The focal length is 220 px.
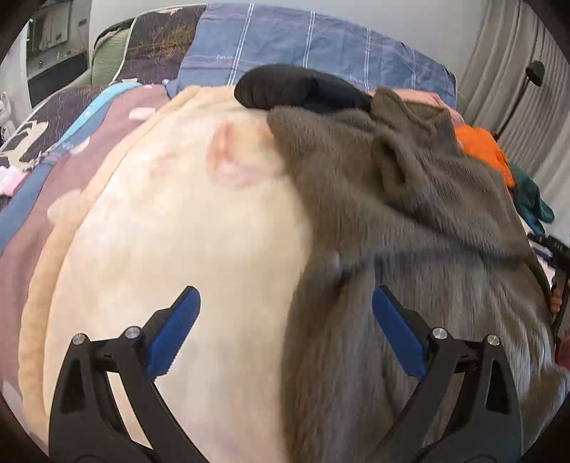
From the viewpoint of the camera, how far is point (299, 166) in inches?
8.18

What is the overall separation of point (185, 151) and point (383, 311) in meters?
0.291

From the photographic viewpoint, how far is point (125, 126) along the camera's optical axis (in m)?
0.350

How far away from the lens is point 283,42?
752 mm

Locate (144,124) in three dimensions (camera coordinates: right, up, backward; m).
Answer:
(-0.304, 0.218, -0.361)

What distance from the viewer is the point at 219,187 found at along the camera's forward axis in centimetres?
21.6

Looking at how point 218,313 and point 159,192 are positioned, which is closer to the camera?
point 218,313

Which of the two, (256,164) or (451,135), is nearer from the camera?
(256,164)

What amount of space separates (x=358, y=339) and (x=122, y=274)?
187mm

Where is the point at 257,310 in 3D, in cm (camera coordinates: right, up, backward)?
(-1.9, -5.7, -14.1)

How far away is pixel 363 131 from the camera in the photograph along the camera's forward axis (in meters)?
0.293

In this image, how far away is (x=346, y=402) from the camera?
0.285 feet

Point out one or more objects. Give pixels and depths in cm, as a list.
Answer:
- cream blanket [185,249]: 16.7 cm

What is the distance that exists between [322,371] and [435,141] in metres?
0.423

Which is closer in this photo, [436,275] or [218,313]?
[218,313]

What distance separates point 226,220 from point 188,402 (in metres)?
0.150

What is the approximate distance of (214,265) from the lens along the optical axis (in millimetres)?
160

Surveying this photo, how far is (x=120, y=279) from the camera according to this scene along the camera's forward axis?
0.464 ft
